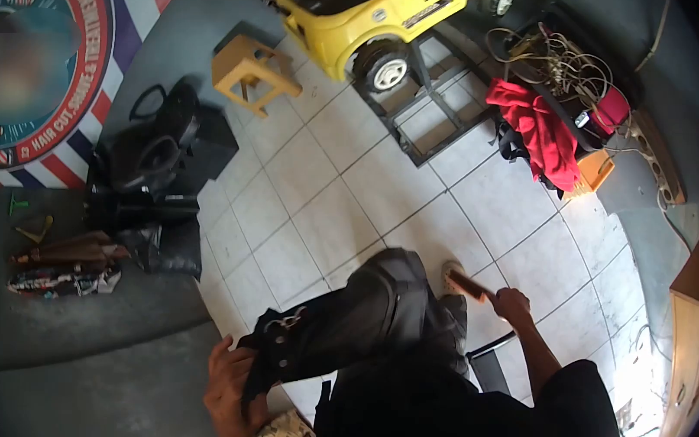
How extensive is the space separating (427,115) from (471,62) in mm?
378

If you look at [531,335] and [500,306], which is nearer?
[531,335]

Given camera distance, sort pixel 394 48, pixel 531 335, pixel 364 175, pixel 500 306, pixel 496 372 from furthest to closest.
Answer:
pixel 364 175, pixel 496 372, pixel 394 48, pixel 500 306, pixel 531 335

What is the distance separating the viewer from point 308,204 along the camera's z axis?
145.8 centimetres

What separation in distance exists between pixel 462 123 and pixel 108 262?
2319 millimetres

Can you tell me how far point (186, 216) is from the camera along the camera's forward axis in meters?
1.770

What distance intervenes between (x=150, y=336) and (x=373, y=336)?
1.710 meters

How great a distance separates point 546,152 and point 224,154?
1848mm

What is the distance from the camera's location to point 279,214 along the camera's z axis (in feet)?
5.056

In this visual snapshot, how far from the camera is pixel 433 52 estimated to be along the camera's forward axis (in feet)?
3.694

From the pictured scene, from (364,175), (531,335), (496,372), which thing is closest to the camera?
(531,335)

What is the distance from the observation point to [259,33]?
4.260 feet

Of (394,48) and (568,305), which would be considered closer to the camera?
(394,48)

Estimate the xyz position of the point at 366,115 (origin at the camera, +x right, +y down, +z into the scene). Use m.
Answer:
(0.093, -0.534, 1.314)

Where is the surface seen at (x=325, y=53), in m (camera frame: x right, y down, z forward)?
(-0.049, -0.385, 0.533)

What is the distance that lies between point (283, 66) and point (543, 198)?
165.5 cm

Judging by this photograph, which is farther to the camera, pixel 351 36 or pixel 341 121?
pixel 341 121

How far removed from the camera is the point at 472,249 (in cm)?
111.2

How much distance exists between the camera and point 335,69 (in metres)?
0.578

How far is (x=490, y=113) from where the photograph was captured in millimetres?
1066

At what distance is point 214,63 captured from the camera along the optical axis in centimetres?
119.7

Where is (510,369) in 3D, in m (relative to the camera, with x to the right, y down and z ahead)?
(0.674, 0.611, 0.815)

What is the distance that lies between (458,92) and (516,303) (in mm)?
1043
